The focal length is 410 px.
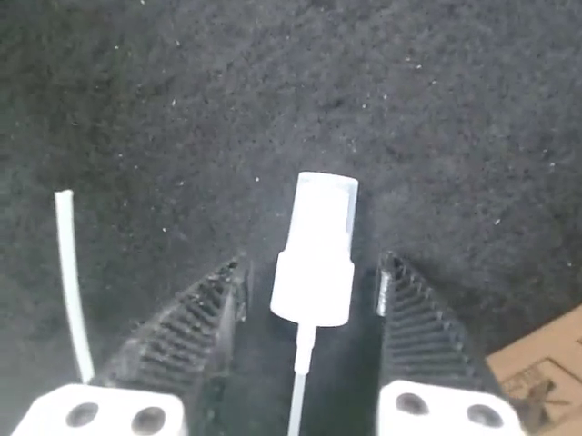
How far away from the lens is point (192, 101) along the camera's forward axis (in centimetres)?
14.1

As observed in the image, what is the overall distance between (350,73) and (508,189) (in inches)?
2.65

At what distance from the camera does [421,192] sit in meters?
0.142

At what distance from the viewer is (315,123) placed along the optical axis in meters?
0.141

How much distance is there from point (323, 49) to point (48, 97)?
9.5 centimetres

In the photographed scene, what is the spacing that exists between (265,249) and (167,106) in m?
0.059

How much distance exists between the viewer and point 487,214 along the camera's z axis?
0.142m

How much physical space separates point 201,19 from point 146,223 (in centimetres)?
7.2

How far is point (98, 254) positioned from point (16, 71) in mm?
68

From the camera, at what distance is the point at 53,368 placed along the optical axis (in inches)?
5.80

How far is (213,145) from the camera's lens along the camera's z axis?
14.2cm

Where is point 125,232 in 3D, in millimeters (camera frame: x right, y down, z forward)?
(-61, 5, 145)

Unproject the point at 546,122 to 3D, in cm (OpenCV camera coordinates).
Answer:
(8.3, -3.2, 13.9)

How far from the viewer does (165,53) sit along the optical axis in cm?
13.9

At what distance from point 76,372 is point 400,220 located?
12.9 centimetres

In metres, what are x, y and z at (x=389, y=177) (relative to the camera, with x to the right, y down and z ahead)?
(0.032, -0.014, 0.142)

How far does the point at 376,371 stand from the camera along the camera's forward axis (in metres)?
0.148

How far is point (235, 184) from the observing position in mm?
143
